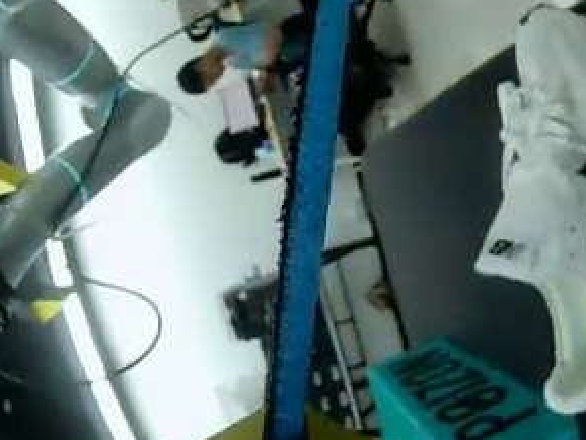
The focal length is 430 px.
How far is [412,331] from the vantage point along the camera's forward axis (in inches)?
36.59

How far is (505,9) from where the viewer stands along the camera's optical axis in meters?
1.26

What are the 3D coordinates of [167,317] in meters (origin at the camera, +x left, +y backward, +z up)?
(0.991, -3.211, -0.759)

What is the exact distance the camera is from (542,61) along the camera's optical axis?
0.811 ft

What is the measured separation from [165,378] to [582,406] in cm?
343.7

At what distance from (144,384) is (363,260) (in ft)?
6.77

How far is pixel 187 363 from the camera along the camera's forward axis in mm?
3225

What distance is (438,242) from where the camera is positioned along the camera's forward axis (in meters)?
0.67

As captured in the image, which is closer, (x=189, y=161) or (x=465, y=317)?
(x=465, y=317)

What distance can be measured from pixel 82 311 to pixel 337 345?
1.91 m

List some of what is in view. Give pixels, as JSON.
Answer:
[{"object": "insole", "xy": [307, 195]}]

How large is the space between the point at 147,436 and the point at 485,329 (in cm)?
349.4

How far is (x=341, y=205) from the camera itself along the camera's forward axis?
131.73 inches

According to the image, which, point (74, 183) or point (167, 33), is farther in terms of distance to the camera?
point (167, 33)

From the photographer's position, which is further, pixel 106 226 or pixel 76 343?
pixel 106 226

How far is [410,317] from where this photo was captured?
0.93m

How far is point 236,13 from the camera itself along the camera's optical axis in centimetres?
272.9

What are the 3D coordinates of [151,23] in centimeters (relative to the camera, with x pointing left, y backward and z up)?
(119.0, -322.5, 168.4)
